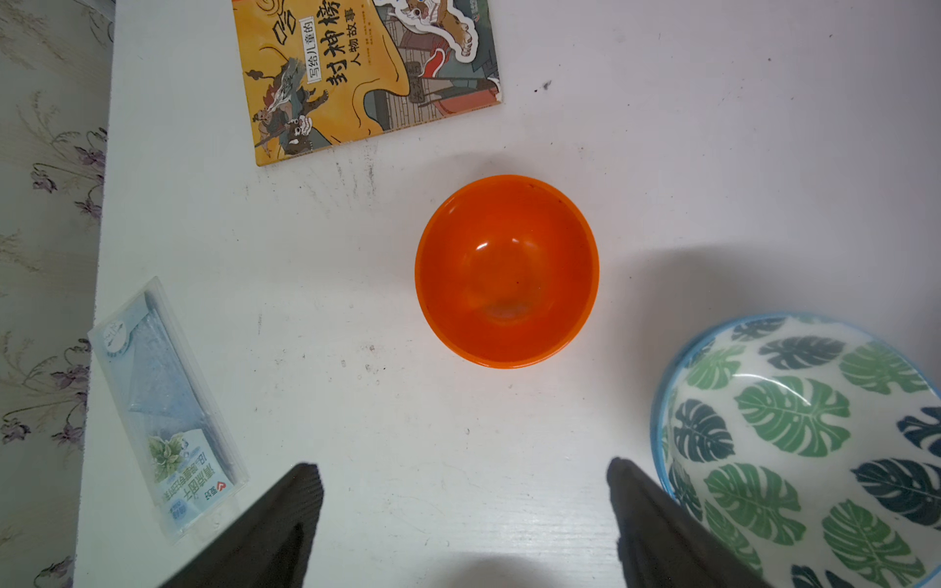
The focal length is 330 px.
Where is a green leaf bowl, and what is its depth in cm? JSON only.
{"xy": [800, 437], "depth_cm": 19.0}
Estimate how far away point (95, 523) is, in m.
0.300
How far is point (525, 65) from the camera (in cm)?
27.2
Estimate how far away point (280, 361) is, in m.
0.284
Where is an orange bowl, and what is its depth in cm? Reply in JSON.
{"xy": [506, 270], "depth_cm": 24.7}
